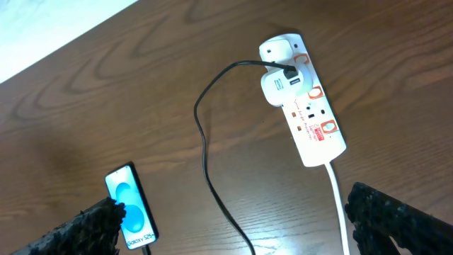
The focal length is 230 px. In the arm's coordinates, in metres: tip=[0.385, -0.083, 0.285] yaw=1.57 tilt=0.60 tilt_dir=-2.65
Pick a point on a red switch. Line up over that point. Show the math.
Red switch: pixel (315, 93)
Where the gripper would land: (280, 163)
Offset right in the image ≈ 0.055 m
Offset up in the image ≈ 0.107 m
Image right, in the arm's axes = (cos(yaw), sin(yaw)) = (cos(1.57), sin(1.57)) = (0.001, 1.000)
Image up, in the arm's axes = (-sin(yaw), cos(yaw)) = (-1.000, 0.001)
Move = offset right · image right + offset up · image up = 0.055 · (0.001, 1.000) + 0.107 · (-1.000, 0.001) = (-0.107, 0.055) m
Target = tip + move = (0.385, -0.083) + (-0.107, 0.055) = (0.278, -0.028) m
Length of the move = √((-0.107)² + 0.055²) = 0.120 m
Lined up before moving (within 0.02 m)? 0.120 ≥ 0.02, so no
